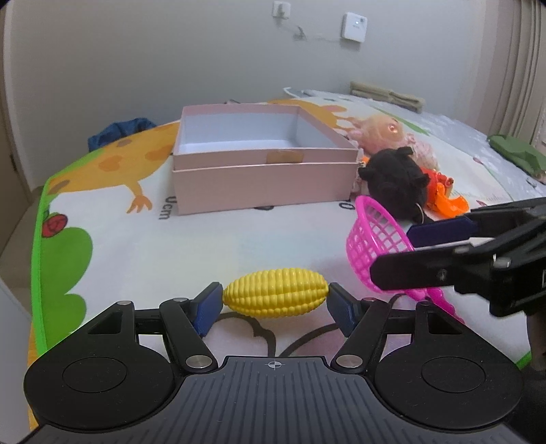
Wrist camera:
camera to the surface at (473,121) distance pls
Use centimeters.
Approximately 146.5 cm.
At which pixel can you see the yellow toy corn, and how far away, in centimeters? If something is missing from the image, reply "skip".
(275,292), 13.1 cm
Estimate how far from the lens the surface at (415,255) is. Use centimeters.
About 10.1 cm from the camera.
Give a pixel on the pink box, and its distance along the optical axis in centimeters. If something is missing from the image, reply "skip".
(262,164), 24.5 cm
